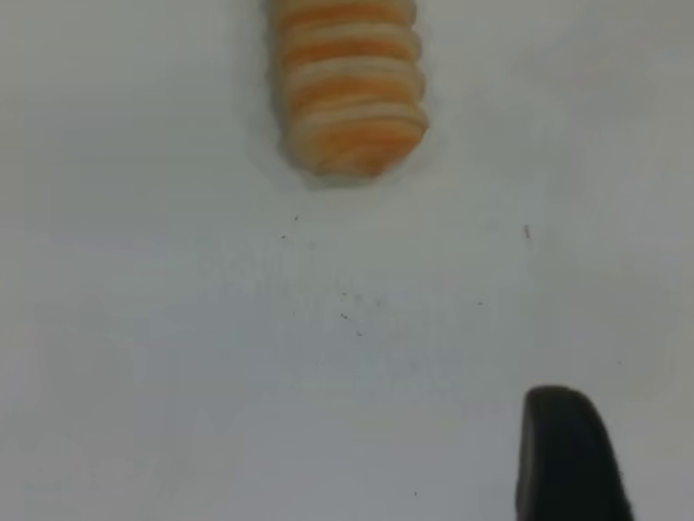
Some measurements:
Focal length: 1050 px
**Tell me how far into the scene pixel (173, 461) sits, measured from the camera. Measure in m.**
0.409

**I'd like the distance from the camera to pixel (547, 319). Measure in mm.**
454

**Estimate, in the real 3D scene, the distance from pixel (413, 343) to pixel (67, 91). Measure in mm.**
183

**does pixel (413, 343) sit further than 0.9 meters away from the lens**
no

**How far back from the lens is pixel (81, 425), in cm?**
40.8

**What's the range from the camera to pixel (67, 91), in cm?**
45.2

